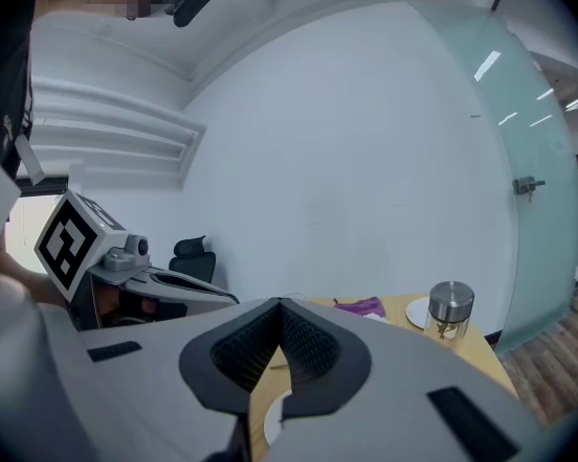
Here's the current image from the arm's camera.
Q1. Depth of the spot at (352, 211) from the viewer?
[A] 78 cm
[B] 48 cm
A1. A

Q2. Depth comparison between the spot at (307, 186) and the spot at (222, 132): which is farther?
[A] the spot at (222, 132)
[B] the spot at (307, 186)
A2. A

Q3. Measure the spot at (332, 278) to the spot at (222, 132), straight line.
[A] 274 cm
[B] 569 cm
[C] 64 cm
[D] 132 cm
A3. D

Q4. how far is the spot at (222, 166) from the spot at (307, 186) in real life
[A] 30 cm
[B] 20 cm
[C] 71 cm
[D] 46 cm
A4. C

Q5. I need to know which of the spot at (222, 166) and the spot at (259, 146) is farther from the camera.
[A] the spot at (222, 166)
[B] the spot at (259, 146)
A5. A

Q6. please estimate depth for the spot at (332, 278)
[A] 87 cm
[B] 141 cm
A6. A

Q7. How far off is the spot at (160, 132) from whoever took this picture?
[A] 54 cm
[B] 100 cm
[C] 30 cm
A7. B

